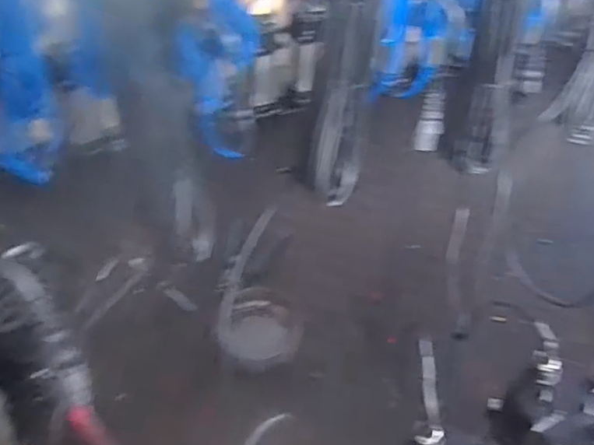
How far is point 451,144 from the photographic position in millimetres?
745

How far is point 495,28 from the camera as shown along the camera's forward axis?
62.5cm

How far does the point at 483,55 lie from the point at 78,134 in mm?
804

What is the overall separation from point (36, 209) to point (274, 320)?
0.548 meters

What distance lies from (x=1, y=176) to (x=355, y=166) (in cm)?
87.1

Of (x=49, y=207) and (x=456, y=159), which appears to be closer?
(x=456, y=159)

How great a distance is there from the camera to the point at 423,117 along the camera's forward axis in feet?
1.983

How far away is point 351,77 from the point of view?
588mm

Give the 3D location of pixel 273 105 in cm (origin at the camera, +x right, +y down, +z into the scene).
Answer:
(-5.1, -27.0, 133.8)

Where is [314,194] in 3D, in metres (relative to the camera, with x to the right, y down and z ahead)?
(0.020, -0.033, 0.652)

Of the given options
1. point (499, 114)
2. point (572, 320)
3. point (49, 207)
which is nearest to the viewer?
point (499, 114)

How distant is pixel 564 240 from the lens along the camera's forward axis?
50.60 inches

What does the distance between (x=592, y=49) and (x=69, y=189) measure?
0.959m

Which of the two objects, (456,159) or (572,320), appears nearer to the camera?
(456,159)

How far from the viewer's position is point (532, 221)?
4.435 ft

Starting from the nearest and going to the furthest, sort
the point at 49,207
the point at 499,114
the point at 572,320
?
the point at 499,114, the point at 572,320, the point at 49,207

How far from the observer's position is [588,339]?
0.806 meters

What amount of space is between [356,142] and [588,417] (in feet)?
1.255

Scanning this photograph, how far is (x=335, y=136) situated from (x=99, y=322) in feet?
1.688

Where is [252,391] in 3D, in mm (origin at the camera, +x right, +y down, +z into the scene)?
(-63, 249, 887)

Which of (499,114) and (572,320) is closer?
(499,114)

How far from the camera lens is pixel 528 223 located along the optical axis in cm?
136.0

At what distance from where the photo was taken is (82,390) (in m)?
0.413
